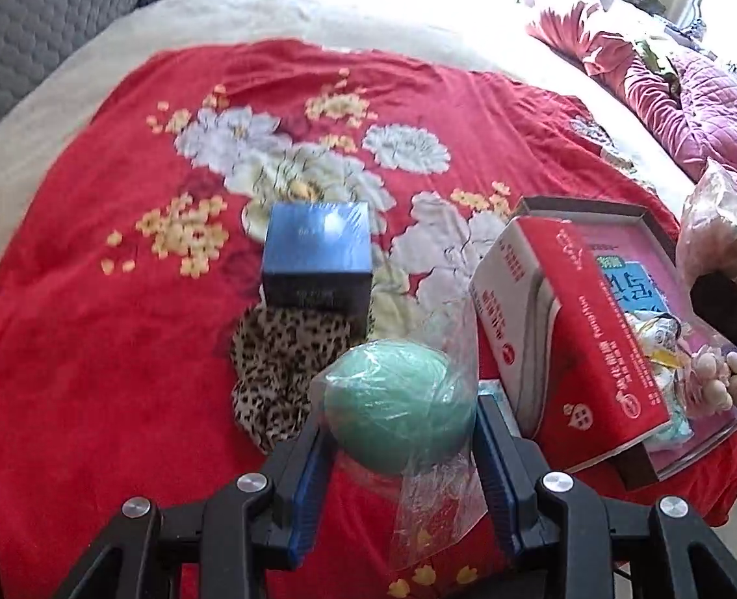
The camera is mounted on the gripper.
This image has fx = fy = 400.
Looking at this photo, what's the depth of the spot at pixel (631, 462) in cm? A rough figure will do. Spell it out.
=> Twenty-four centimetres
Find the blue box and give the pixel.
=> (317, 253)
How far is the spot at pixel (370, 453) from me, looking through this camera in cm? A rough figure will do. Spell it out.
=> Nine centimetres
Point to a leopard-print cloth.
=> (281, 369)
